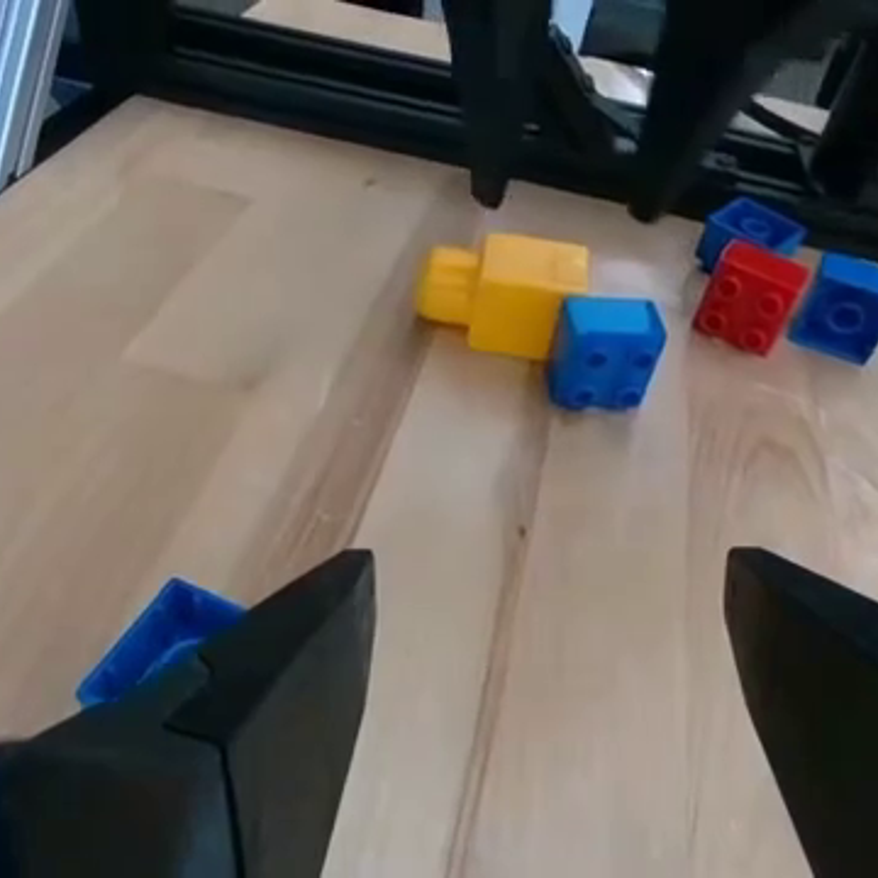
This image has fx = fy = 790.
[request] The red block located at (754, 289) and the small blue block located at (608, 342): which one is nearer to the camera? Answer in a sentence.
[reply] Comparing how far the red block located at (754, 289) and the small blue block located at (608, 342) are from the camera, the nearer is the small blue block.
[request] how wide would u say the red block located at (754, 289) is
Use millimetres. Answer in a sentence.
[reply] A gripper closing on the red block located at (754, 289) needs an opening of about 31 mm.
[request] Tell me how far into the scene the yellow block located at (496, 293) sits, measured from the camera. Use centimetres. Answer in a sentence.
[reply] The estimated depth of the yellow block located at (496, 293) from the camera is 26.4 cm.
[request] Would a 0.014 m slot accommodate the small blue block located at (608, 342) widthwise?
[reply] no
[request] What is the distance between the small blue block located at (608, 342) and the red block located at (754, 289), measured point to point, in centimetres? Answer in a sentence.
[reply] As the crow flies, the small blue block located at (608, 342) to the red block located at (754, 289) is 7.9 cm.
